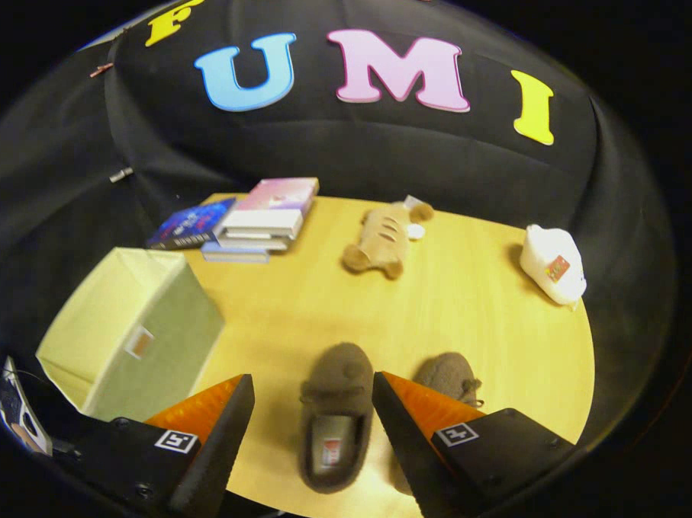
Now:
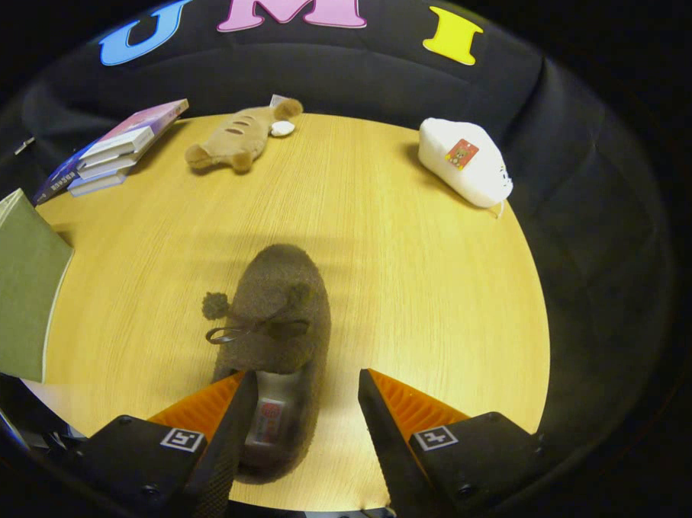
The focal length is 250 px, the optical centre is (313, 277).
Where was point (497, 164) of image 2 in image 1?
[576, 271]
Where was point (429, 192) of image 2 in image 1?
[528, 296]
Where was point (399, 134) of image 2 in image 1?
[502, 233]
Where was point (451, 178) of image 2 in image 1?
[545, 285]
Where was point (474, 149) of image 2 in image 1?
[566, 265]
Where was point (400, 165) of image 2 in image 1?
[507, 270]
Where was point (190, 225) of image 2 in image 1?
[358, 321]
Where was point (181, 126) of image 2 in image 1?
[313, 205]
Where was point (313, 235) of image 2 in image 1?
[457, 339]
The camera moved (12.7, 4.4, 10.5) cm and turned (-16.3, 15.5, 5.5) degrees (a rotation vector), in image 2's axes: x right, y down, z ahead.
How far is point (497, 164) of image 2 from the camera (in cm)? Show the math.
Match in image 1: (576, 271)
Lens distortion: too large to triangulate
Estimated depth ≈ 25.3 cm
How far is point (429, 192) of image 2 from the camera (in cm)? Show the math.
Match in image 1: (528, 296)
Lens distortion: too large to triangulate
Estimated depth ≈ 34.3 cm
